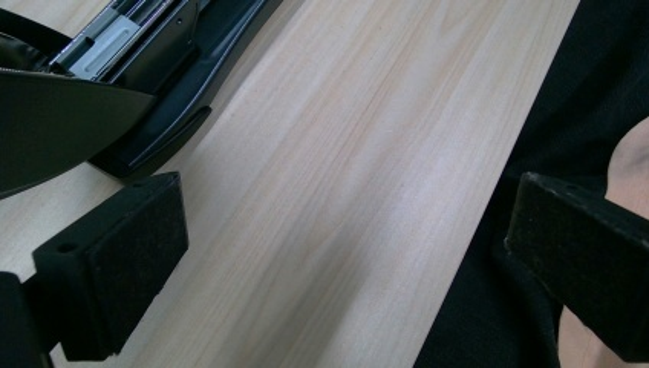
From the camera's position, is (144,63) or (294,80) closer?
(144,63)

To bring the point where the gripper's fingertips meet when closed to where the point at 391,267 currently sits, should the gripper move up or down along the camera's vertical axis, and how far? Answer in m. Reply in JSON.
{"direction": "down", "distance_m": 0.033}

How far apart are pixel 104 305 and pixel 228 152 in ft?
0.34

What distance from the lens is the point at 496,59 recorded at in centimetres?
18.9

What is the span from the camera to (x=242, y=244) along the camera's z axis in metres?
0.15

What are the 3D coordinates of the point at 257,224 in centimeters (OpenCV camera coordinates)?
(-3.0, 1.9, 15.2)

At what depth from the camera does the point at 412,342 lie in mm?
150

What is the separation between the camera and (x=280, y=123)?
163 millimetres

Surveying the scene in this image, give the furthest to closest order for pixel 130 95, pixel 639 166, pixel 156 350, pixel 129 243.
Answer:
pixel 639 166
pixel 156 350
pixel 130 95
pixel 129 243

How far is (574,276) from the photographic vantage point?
74 millimetres

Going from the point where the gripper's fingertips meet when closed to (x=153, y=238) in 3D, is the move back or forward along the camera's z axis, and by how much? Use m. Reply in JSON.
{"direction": "back", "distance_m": 0.036}

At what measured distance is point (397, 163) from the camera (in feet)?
0.55

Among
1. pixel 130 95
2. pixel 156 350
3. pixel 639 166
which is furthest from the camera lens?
pixel 639 166

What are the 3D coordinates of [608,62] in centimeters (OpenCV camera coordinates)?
(21.3, -9.1, 24.6)

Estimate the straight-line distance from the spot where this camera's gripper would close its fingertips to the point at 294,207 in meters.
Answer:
0.05

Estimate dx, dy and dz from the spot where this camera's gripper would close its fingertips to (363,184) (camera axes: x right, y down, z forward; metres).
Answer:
(0.009, -0.006, 0.050)

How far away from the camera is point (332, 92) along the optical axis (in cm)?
17.1

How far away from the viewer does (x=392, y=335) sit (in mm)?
149

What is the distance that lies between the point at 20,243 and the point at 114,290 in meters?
0.11

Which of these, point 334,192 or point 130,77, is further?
point 334,192

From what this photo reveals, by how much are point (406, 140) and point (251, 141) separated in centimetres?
7.8

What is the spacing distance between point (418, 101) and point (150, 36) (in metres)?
0.13

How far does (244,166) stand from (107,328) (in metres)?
0.10

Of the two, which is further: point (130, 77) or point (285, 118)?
point (285, 118)

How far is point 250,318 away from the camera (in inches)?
5.63

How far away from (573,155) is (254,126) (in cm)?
22.1

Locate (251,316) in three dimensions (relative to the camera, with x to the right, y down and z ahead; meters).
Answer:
(-0.031, 0.058, 0.143)
